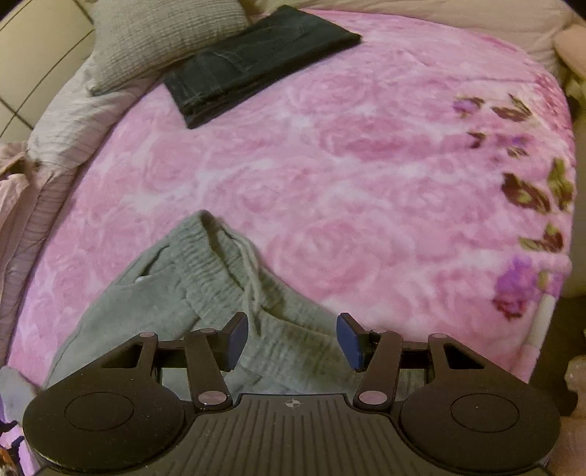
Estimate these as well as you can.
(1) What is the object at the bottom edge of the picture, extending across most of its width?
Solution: A black robotic gripper
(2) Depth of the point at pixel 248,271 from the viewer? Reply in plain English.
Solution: Roughly 239 mm.
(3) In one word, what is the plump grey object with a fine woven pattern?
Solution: Cushion
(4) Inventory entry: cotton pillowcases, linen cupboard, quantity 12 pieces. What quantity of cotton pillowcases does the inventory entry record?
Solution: The entry records 12 pieces.
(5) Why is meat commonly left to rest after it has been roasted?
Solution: Resting allows the meat to retain more of its juices when it is carved.
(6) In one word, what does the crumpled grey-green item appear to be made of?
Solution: Fabric
